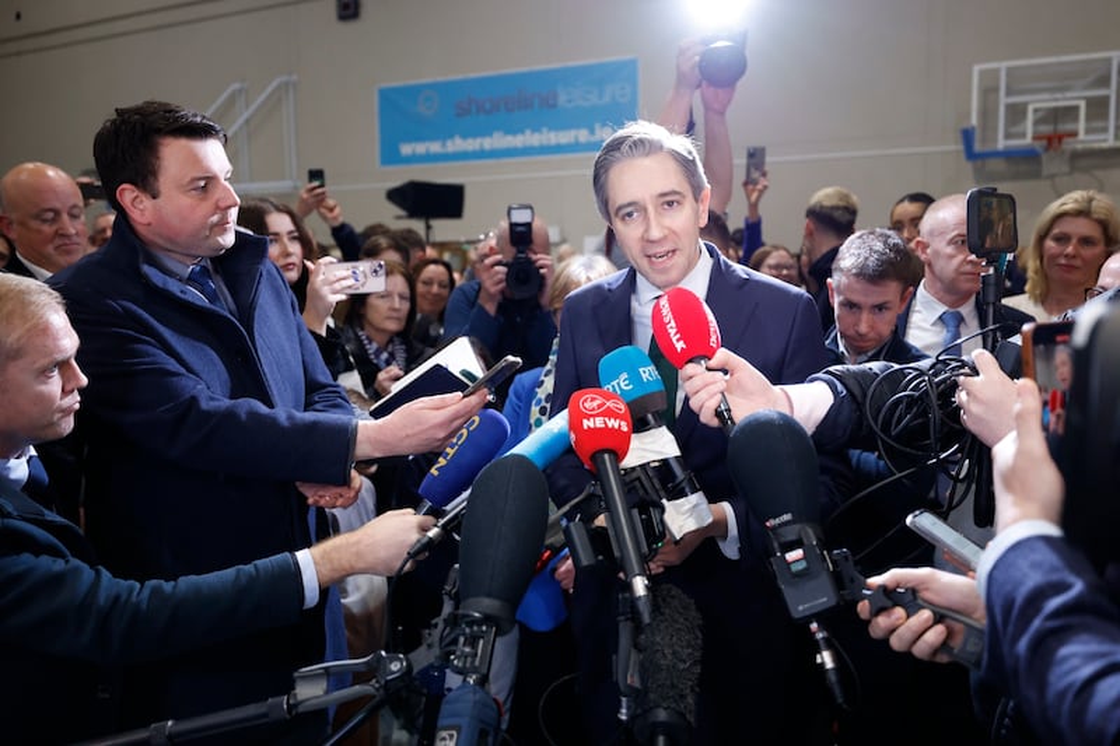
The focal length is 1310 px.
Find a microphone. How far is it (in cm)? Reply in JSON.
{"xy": [788, 519], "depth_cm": 112.5}
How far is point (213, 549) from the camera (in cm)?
148.8
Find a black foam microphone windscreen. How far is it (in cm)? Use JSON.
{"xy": [501, 538], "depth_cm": 111.6}
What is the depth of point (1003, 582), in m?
1.010
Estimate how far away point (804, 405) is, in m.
1.377
